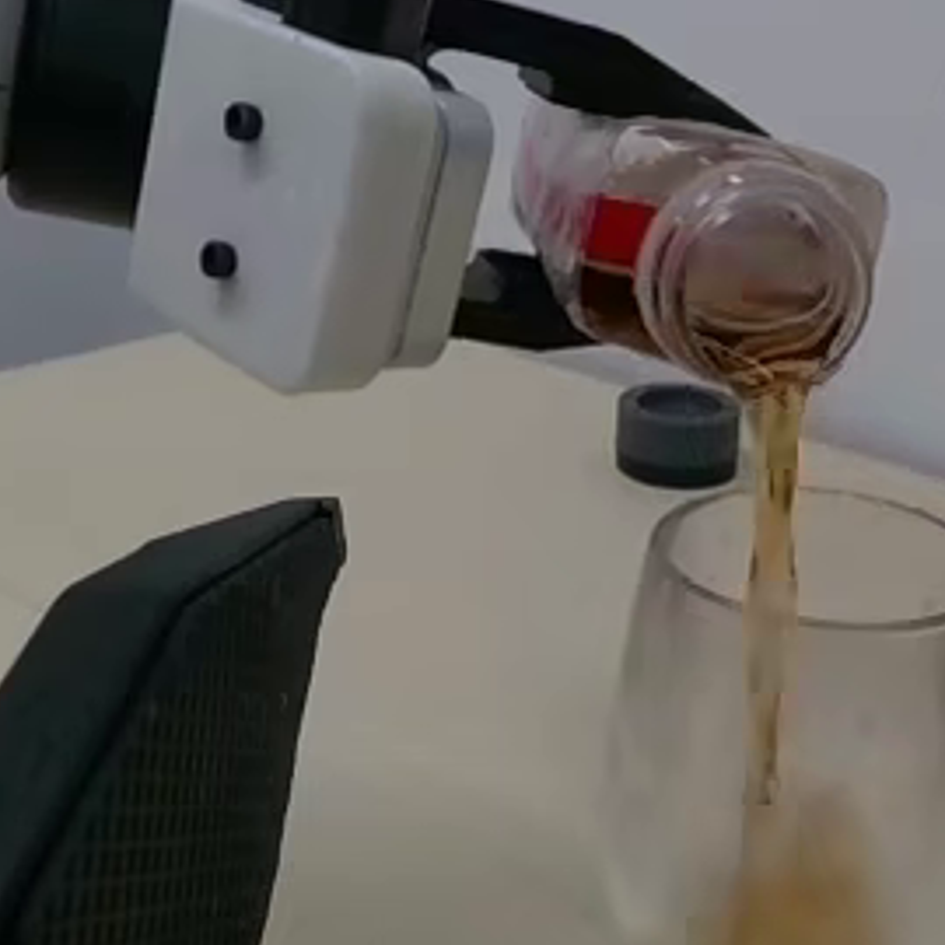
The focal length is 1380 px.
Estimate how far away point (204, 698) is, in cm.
7.4
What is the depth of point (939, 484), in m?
0.696
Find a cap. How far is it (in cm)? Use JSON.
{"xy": [673, 428], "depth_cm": 66.7}
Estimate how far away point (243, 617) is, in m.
0.080
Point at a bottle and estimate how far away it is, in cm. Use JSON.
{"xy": [705, 246], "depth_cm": 19.9}
